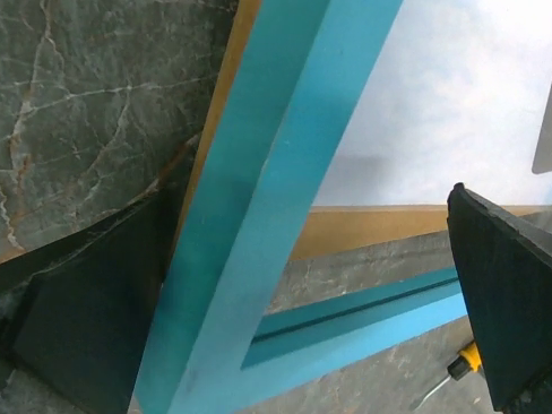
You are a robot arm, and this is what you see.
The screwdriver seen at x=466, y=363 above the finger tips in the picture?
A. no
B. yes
A
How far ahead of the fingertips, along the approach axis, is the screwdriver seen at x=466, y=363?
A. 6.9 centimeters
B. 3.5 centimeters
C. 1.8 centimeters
B
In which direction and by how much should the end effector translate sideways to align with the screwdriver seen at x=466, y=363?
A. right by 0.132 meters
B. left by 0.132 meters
A
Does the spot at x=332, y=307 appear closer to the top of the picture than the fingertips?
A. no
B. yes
A
